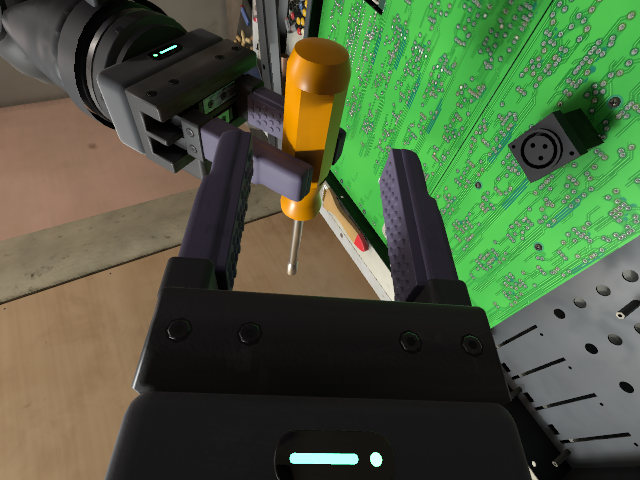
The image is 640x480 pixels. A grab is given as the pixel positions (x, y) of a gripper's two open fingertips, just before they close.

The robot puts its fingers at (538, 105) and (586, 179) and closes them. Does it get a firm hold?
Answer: Yes

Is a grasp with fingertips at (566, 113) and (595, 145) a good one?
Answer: No

